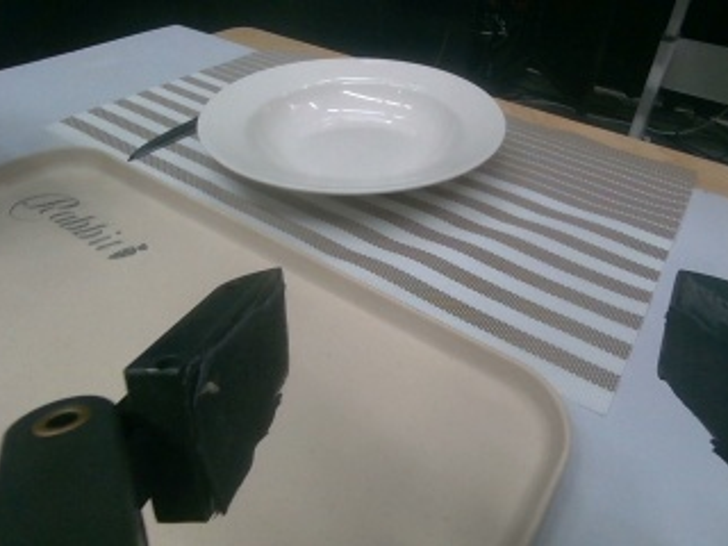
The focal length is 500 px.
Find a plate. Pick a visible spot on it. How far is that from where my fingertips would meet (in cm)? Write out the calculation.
Where the fingertips would meet: pixel (463, 301), depth ≈ 11.2 cm
Plate: pixel (335, 126), depth ≈ 39.4 cm
Forward = object depth − fingertip depth = 39.4 − 11.2 = 28.2 cm
Right of the fingertips ≈ -8.0 cm
Down from the fingertips ≈ -12.3 cm
Straight-line distance = √(forward² + right² + down²) = √(28.2² + (-8.0)² + (-12.3)²) = 31.8 cm
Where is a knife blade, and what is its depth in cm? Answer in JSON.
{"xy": [185, 130], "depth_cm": 38.8}
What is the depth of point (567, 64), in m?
1.70
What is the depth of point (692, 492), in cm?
19.5
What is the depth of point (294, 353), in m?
0.23
